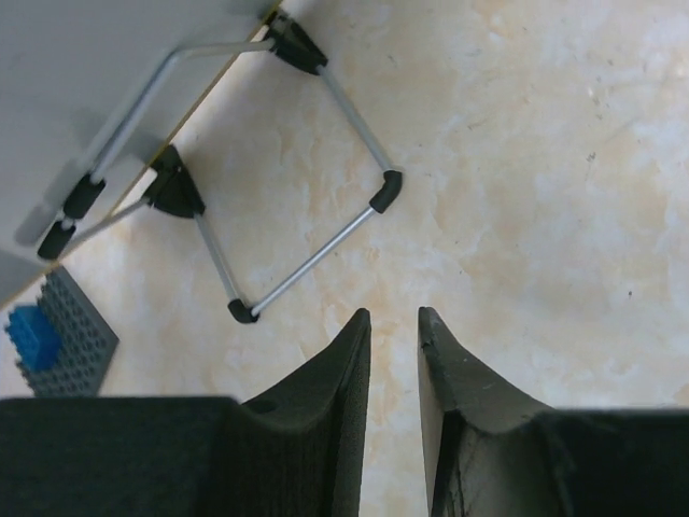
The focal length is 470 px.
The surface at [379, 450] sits 27.1 cm from the camera.
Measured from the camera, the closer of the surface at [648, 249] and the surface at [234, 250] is the surface at [648, 249].
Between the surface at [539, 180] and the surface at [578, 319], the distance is 7.0 cm.
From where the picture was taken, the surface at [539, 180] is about 22.0 cm away.
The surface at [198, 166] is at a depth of 37.6 cm.
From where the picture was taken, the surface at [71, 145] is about 21.5 cm away.
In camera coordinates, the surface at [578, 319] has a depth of 20.8 cm.
